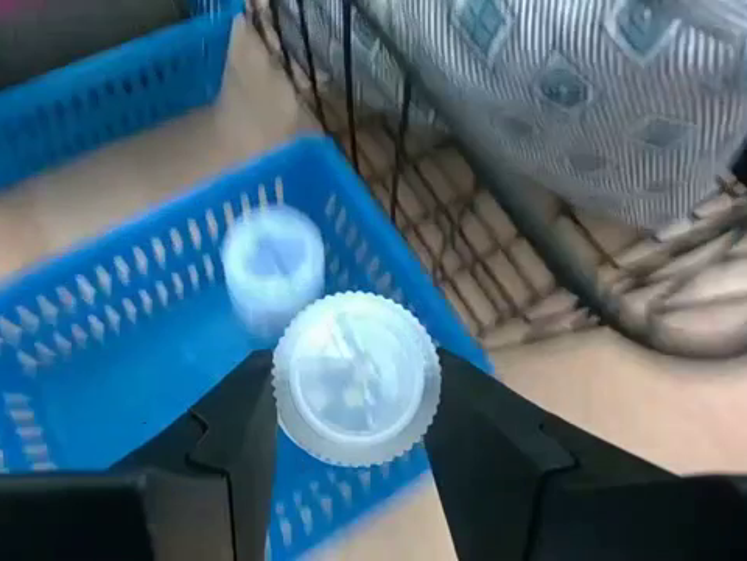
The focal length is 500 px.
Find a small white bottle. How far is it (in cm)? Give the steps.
Location: (357, 379)
Opposite edges: (357, 292), (357, 466)
Size in the image = 466 - 292 = 174 px
Real size ≈ 3.2 cm
Distance = focal length * real size / size in the image = 500 * 3.2 / 174 = 9.2 cm
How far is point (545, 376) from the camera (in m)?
0.21
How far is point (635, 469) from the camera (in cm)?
5.7
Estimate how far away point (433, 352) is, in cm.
9.3
